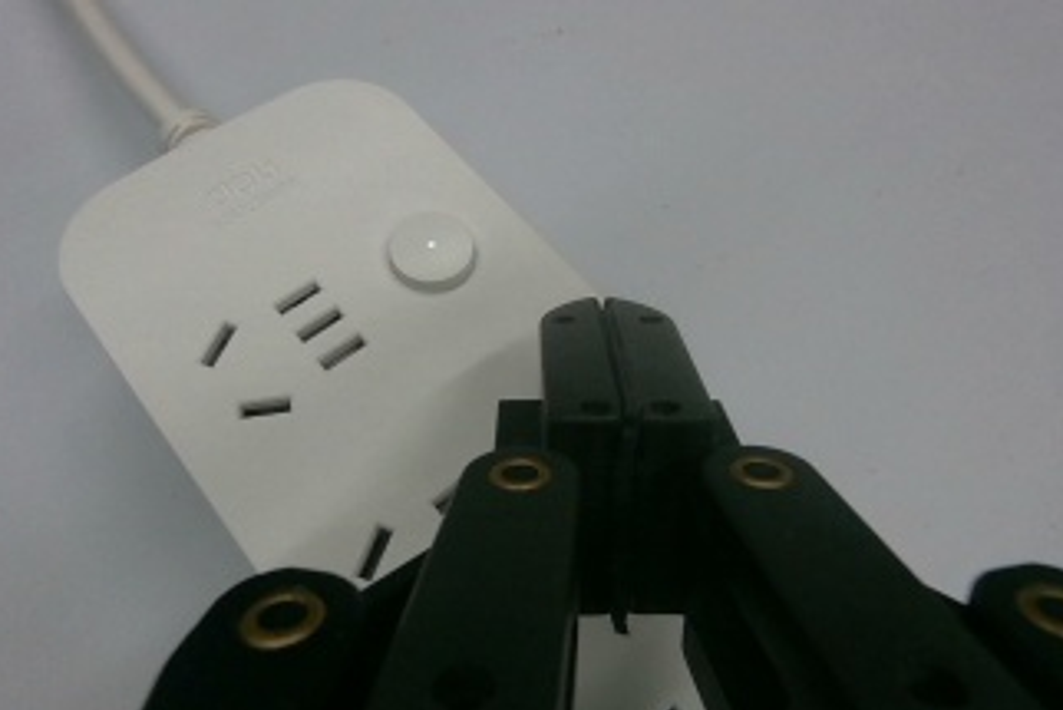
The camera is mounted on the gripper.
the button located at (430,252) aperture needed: 1.4 cm
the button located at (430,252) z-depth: 12.0 cm
